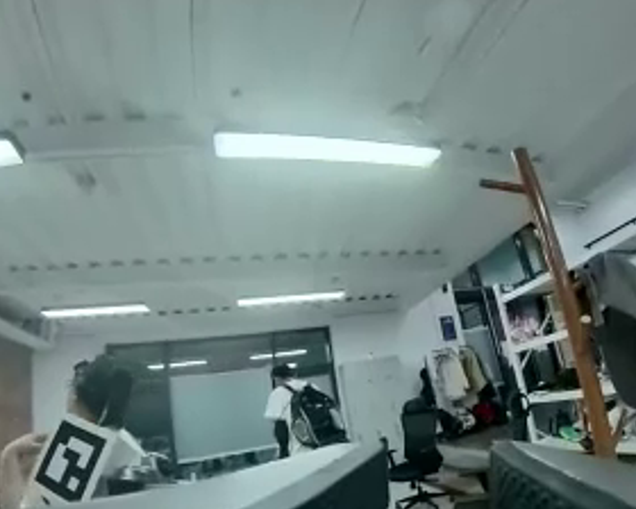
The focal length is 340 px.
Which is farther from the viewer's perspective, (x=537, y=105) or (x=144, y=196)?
(x=144, y=196)

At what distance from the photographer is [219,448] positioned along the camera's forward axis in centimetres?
493.8

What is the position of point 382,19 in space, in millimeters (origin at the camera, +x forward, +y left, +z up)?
(1445, -239, 1111)

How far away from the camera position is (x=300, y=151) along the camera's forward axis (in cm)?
176.8

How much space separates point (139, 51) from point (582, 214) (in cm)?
826.4

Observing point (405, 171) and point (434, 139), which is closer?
point (434, 139)

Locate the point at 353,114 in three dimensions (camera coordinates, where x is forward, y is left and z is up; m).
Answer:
(2.022, -0.182, 0.845)

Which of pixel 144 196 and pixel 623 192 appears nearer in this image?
pixel 144 196

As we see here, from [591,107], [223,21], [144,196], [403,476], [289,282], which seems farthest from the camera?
[289,282]

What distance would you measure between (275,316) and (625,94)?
5.289m

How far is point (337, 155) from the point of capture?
1.813 meters

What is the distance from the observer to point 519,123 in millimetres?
2053

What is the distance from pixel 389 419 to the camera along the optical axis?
4.837 meters

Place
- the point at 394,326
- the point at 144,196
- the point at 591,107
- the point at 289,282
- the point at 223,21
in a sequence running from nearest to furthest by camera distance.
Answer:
the point at 223,21
the point at 591,107
the point at 144,196
the point at 289,282
the point at 394,326

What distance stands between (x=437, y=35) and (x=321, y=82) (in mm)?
734

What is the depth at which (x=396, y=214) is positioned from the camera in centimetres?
324.2

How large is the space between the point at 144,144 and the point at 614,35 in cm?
275.7

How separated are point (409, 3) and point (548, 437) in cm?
298.5

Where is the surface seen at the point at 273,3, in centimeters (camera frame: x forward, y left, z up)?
(138.3, 25.3, 108.5)

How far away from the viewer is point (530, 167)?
1.859 feet

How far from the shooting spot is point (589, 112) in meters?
1.877

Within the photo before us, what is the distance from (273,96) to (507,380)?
18.910ft

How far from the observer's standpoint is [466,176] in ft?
8.769
